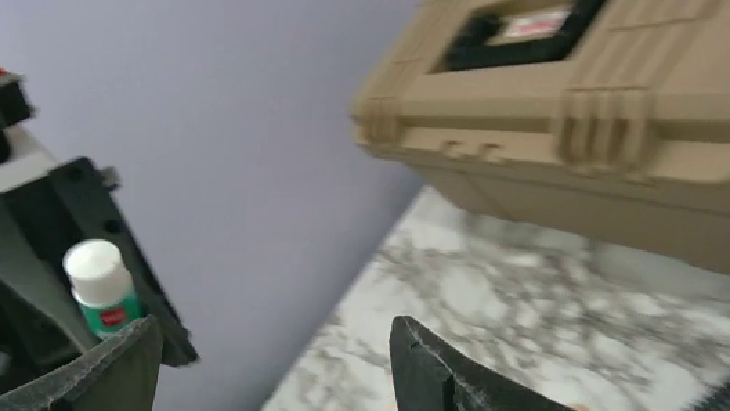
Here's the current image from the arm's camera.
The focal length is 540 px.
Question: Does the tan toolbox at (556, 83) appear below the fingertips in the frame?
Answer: No.

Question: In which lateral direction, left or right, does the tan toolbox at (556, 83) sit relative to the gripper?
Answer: The lateral correction needed for the tan toolbox at (556, 83) is to the right.

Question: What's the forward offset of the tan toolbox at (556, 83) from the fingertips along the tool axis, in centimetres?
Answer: Depth-wise, along the approach, the tan toolbox at (556, 83) lies in front of the fingers by 23.7 cm.

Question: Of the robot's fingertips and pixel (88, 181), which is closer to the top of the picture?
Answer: Pixel (88, 181) is closer to the top edge than the robot's fingertips.

